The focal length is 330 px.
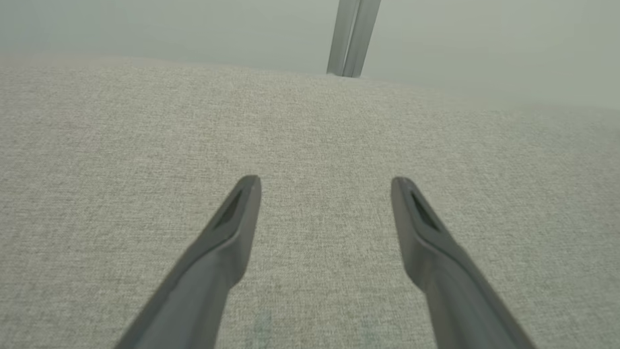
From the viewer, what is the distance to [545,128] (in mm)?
344

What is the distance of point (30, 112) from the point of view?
9.17 inches

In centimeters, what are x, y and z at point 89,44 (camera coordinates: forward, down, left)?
(59.8, -24.1, 40.7)

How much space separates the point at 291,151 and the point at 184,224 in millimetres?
92

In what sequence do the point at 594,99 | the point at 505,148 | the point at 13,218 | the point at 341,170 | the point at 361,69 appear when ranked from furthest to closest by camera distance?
the point at 594,99, the point at 361,69, the point at 505,148, the point at 341,170, the point at 13,218

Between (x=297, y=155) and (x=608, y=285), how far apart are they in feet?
0.693

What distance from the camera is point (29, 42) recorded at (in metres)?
0.584

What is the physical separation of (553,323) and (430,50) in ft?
2.017

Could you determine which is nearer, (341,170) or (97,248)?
(97,248)

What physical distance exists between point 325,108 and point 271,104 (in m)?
0.049

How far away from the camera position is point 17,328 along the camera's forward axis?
13.0 centimetres

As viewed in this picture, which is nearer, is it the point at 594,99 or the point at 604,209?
the point at 604,209

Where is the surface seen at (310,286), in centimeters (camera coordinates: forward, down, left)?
(16.2, 5.5, 0.0)

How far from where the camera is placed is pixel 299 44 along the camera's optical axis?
637 millimetres

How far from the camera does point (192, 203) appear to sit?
189 mm

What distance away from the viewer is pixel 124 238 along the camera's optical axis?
0.167m

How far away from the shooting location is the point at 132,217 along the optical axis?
0.579 ft

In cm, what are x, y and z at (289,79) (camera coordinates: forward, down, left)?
(34.7, -10.1, 2.1)

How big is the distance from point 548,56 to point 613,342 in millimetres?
735

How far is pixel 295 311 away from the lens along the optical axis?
15.2 cm

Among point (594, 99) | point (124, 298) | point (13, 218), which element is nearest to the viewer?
point (124, 298)

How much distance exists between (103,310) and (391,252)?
0.465 feet

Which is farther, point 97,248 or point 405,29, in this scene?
point 405,29
